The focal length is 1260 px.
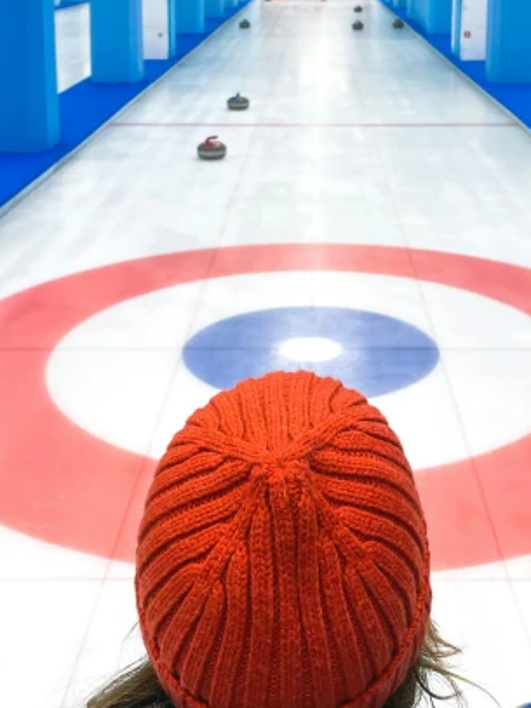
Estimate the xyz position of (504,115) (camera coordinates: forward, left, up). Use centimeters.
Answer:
(1580, -300, 300)

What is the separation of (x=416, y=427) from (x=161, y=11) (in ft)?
58.5

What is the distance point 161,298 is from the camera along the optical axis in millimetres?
7547

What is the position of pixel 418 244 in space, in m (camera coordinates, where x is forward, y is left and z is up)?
(8.89, -1.08, 0.77)

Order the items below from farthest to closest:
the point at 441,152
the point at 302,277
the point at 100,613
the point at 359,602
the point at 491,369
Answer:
the point at 441,152 > the point at 302,277 > the point at 491,369 > the point at 100,613 > the point at 359,602

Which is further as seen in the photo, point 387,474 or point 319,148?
point 319,148

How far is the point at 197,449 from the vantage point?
1193mm

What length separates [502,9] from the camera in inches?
722

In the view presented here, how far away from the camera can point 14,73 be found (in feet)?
40.7

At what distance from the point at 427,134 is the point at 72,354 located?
8415 mm

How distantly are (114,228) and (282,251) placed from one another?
1.48 metres

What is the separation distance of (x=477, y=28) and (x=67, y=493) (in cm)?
1897

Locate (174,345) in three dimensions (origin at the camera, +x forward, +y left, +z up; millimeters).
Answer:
(6647, 476, 46)

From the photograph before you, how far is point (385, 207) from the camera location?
10.1 metres

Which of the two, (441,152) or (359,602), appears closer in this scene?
(359,602)

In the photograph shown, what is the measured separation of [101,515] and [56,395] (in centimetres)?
137

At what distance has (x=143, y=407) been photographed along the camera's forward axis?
5.74 meters

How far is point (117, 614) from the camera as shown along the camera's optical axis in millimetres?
3985

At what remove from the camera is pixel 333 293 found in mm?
7668

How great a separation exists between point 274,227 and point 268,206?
79 centimetres

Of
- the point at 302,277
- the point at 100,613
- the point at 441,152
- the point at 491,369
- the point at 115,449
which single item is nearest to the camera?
the point at 100,613

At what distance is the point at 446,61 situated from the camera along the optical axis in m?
22.7
